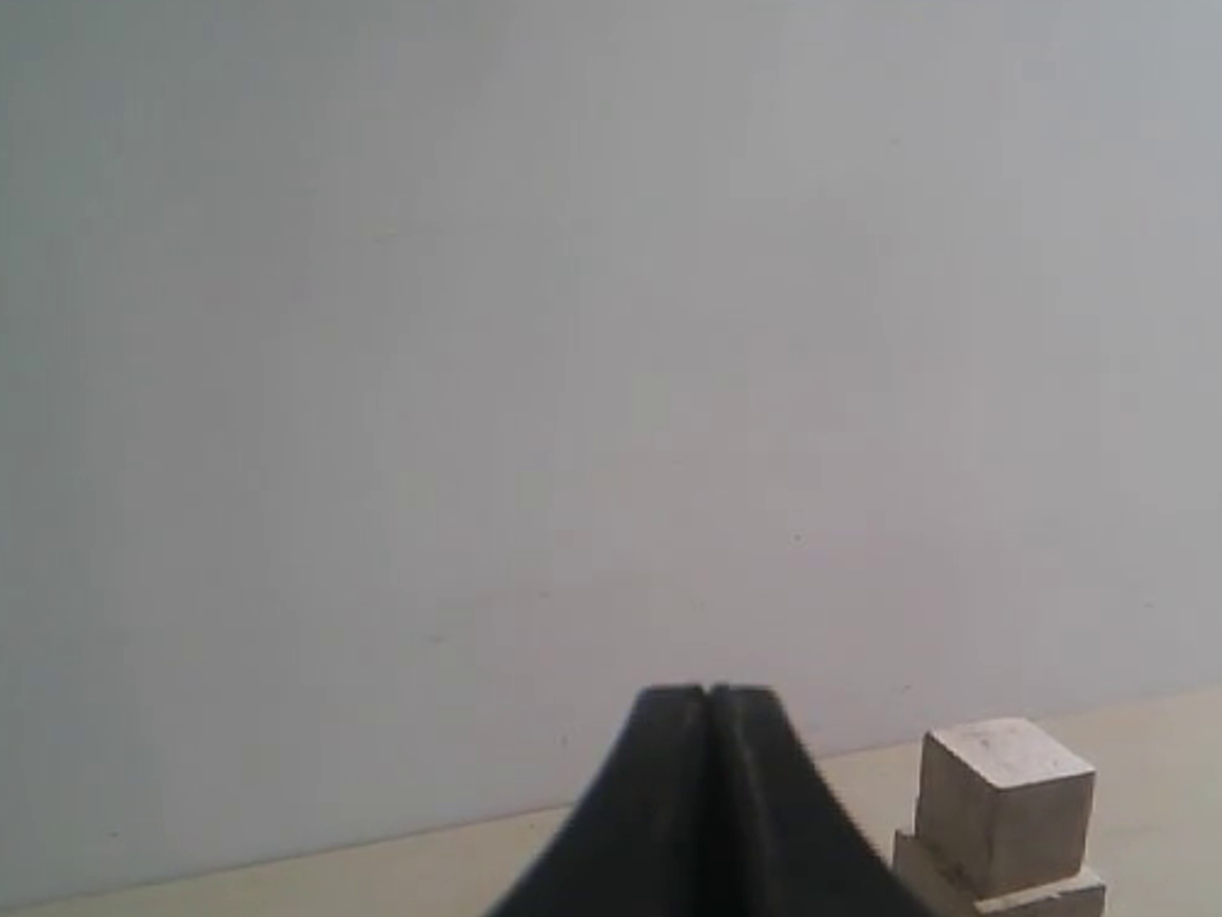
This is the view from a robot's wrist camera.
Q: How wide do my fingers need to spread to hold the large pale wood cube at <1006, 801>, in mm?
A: 57mm
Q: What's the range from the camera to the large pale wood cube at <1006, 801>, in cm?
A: 37.6cm
